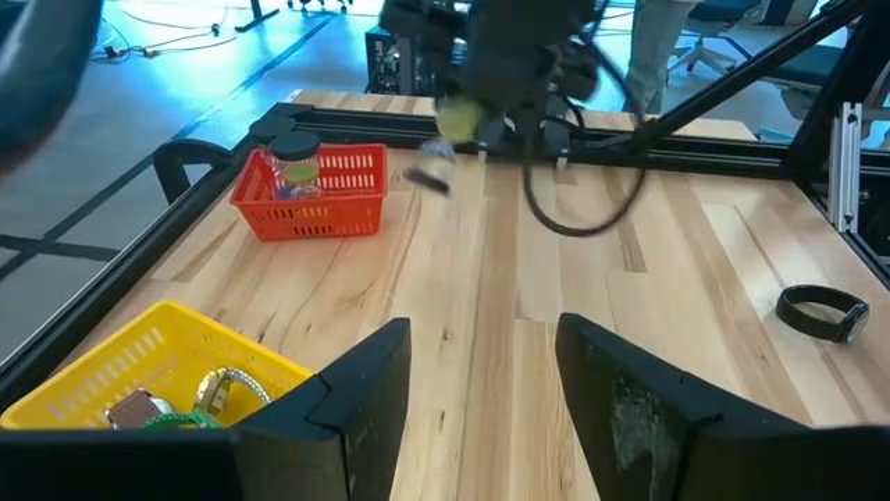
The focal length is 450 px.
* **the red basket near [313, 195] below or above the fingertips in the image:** Above.
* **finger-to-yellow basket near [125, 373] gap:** 323 mm.
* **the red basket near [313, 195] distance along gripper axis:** 356 mm.
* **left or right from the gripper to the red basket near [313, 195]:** Left.
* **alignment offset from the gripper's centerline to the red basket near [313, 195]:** Left 149 mm / down 45 mm.
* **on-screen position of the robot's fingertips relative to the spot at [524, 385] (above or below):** Above.
